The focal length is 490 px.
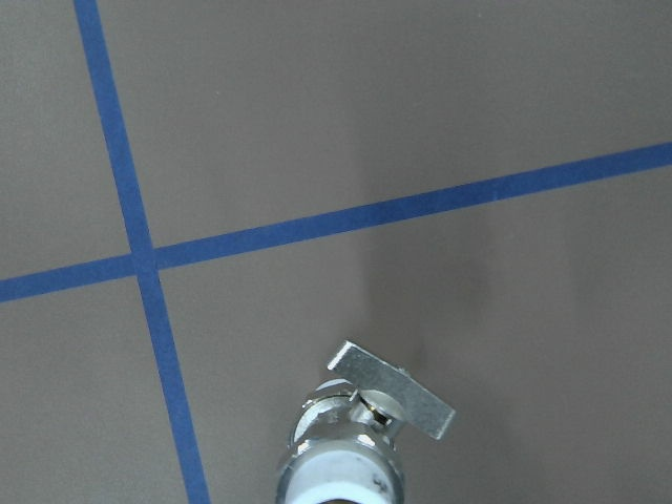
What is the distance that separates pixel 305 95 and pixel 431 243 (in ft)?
0.28

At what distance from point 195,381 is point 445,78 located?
0.18 metres

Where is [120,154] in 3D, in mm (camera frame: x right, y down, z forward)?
(-97, -45, 220)

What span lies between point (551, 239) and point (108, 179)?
0.20 m

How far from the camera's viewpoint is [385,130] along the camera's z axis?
21.8 centimetres

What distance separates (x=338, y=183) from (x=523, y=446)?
0.15 meters

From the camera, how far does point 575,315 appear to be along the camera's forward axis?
22.2 centimetres

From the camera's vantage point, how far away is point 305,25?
0.705 feet

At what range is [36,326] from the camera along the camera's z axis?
0.23 metres

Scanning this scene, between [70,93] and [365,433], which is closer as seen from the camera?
[365,433]

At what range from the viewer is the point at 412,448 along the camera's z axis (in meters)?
0.23

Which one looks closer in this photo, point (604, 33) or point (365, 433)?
point (365, 433)

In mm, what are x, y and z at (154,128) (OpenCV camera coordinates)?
(-81, -56, 219)

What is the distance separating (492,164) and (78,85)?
0.19 metres

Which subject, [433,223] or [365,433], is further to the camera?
[433,223]

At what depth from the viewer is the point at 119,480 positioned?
0.23m

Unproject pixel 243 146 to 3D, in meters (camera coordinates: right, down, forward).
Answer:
(-0.042, -0.048, 0.219)

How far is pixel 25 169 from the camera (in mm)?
220

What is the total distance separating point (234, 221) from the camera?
0.22 metres

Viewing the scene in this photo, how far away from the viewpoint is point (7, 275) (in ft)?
0.73

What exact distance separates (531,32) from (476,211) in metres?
0.08
